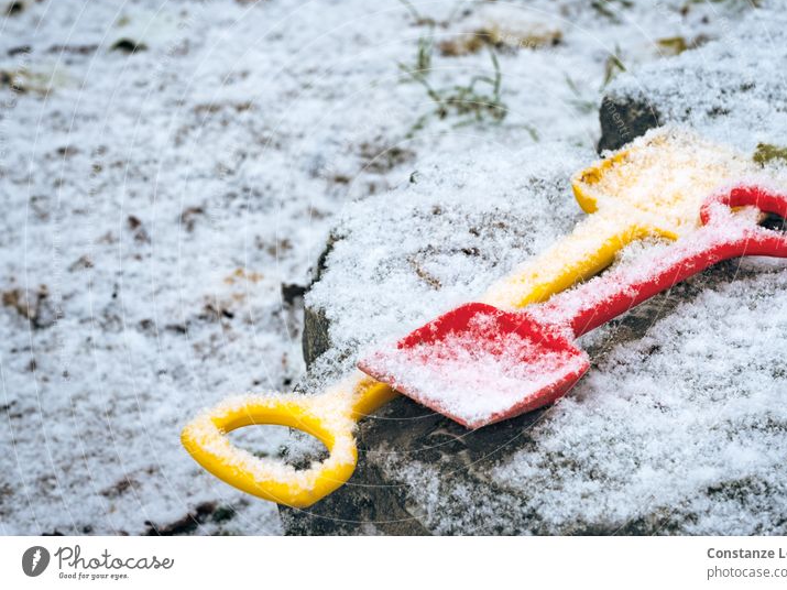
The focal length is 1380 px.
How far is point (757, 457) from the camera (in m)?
0.759
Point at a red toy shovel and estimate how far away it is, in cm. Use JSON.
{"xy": [543, 337], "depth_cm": 78.7}
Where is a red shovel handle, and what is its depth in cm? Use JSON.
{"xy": [698, 255], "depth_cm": 84.0}
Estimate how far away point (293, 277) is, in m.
1.120
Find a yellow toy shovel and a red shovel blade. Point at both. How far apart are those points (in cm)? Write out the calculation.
Yellow toy shovel: pixel (572, 259), depth: about 85.3 cm
Red shovel blade: pixel (481, 364), depth: about 78.5 cm
Offset across the image: about 8.4 cm
Depth offset = 85.3 - 78.5 = 6.8 cm
Straight-line distance = sqrt(offset across the image^2 + depth offset^2) = sqrt(8.4^2 + 6.8^2) = 10.8 cm
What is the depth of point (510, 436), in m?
0.779
